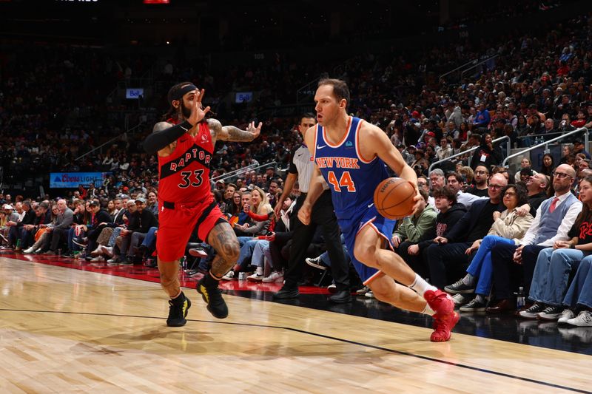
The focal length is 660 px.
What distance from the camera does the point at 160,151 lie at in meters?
4.94

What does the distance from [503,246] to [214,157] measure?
54.8 feet

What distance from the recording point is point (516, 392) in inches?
123

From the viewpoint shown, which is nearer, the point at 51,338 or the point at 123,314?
the point at 51,338

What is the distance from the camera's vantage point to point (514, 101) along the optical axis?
15.6m

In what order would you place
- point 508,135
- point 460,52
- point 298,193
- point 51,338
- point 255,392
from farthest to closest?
point 460,52 > point 508,135 > point 298,193 > point 51,338 > point 255,392

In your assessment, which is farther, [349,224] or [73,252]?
[73,252]

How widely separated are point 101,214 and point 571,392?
11.7 metres

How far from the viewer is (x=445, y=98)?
61.9 ft

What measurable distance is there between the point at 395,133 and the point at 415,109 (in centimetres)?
358

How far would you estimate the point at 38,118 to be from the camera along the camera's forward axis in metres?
29.8

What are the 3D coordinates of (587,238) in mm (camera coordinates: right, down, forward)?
(2467, 351, 5617)

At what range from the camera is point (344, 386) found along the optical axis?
323 cm

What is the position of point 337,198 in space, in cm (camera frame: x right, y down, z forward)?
(29, 1, 466)

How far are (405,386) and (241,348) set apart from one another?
4.47 feet

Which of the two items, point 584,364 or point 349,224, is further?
point 349,224

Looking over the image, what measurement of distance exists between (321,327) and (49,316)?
235cm

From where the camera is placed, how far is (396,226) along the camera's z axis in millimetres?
7945

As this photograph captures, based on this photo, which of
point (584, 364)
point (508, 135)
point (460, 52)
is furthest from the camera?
point (460, 52)

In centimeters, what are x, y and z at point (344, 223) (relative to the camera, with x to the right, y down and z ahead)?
(34, 19, 462)

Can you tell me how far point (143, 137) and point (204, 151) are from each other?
933 inches

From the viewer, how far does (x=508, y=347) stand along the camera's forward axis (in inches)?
174

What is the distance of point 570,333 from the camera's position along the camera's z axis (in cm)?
505
